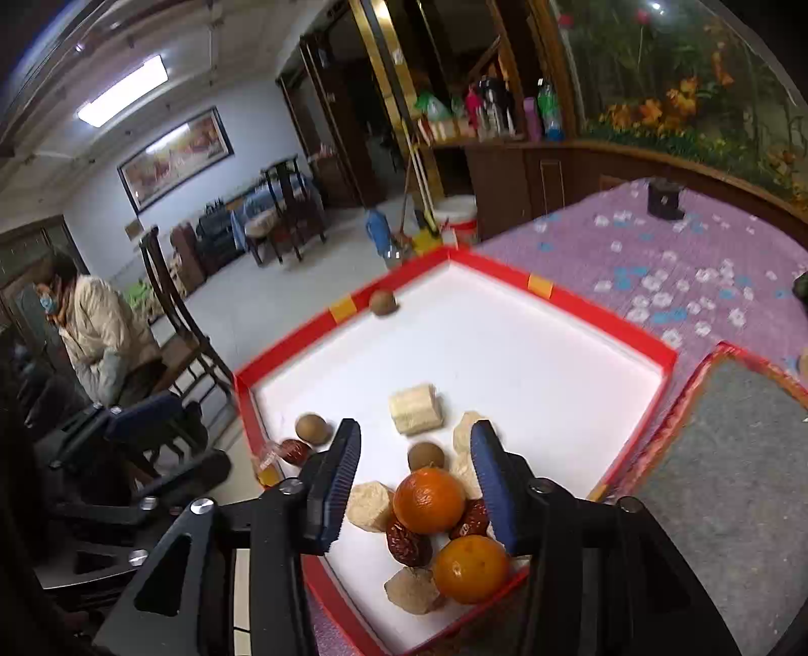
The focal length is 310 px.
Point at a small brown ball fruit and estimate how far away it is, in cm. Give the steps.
Pixel: (424, 454)
Opposite edges: (407, 458), (444, 453)
Size in pixels = sqrt((444 - 407)^2 + (458 - 453)^2) = 37 px
Actual size: about 2.0 cm
Depth = focal length * actual size / size in pixels = 310 * 2.0 / 37 = 16.8 cm
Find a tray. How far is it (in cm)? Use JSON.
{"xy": [568, 381], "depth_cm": 19.7}
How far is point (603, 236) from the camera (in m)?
0.345
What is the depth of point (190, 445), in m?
1.062
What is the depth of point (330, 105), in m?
2.666
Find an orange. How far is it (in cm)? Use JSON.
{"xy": [430, 499], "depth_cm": 13.0}
